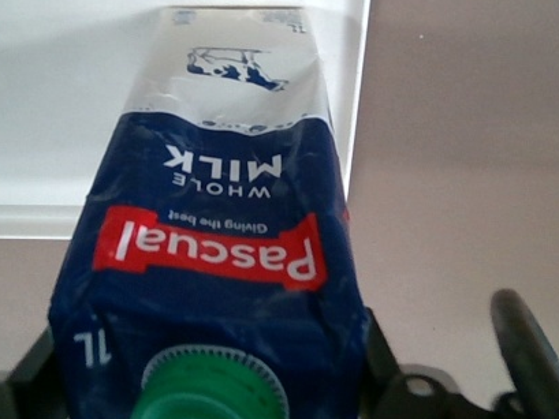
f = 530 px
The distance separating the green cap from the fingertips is 5.8 cm.
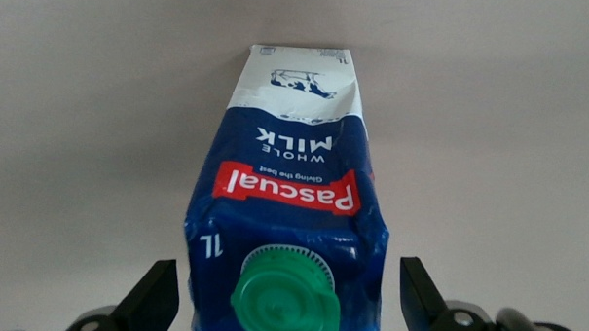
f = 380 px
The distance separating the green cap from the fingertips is 4.6 cm.
